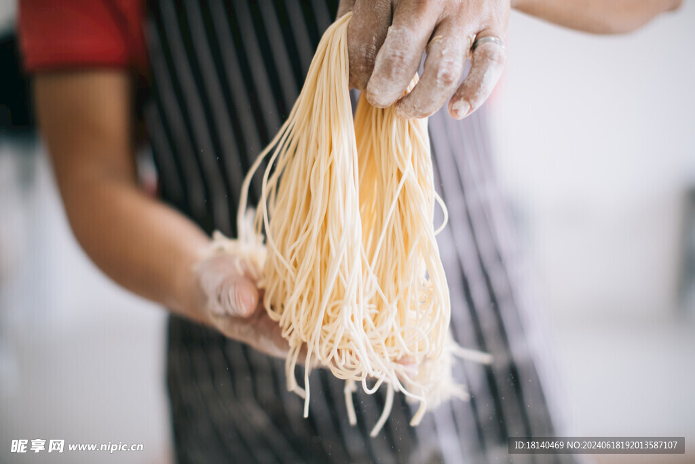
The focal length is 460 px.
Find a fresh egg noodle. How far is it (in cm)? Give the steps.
Position in the image: (353, 243)
Opposite edges: (326, 31), (385, 421)
Size in pixels = √((385 − 326)² + (421 − 31)²) = 394 px
Actual size ≈ 26.0 cm
Depth = focal length × actual size / size in pixels = 460 × 26.0 / 394 = 30.4 cm
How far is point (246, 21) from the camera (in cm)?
39.4
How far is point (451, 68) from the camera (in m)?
0.25
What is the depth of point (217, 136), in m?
0.41
